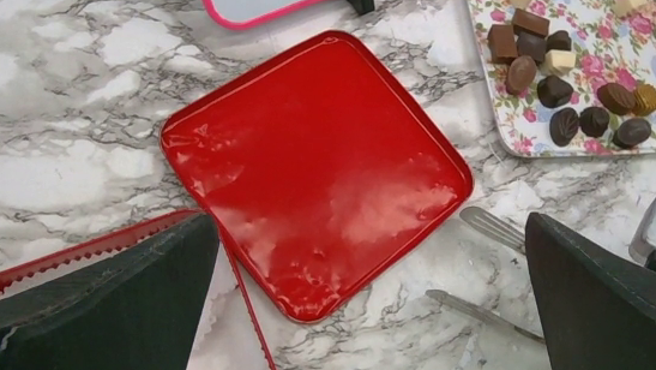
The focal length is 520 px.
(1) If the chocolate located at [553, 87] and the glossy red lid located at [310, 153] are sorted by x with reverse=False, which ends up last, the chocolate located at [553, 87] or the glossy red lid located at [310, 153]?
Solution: the chocolate
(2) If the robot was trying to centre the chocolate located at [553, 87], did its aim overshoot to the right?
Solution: no
